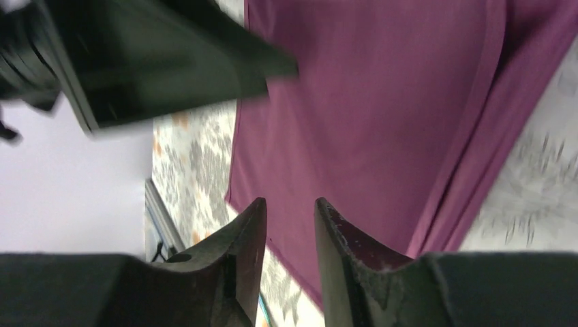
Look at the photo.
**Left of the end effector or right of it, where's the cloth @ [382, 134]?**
right

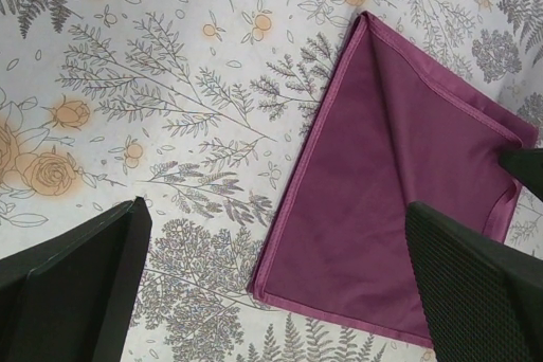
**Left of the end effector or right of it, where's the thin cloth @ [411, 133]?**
right

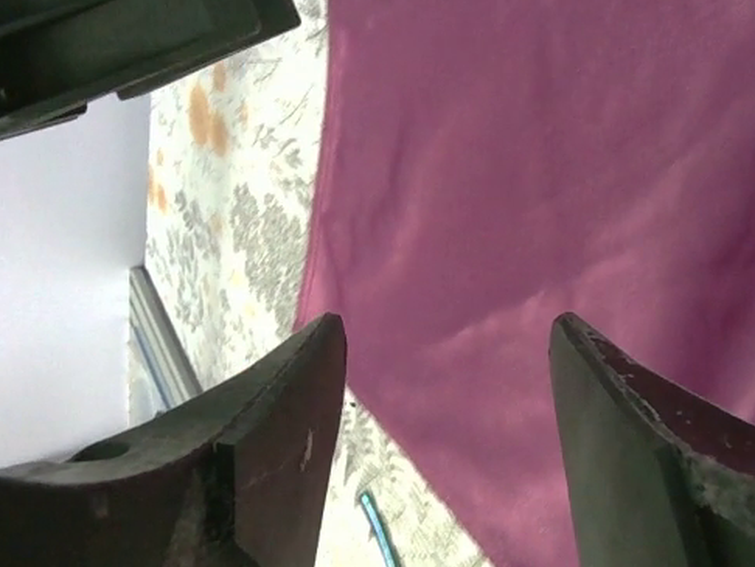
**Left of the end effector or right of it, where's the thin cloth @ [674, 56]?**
right

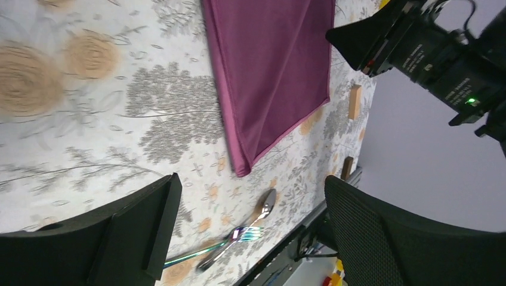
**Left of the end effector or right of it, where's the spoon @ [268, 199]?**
right

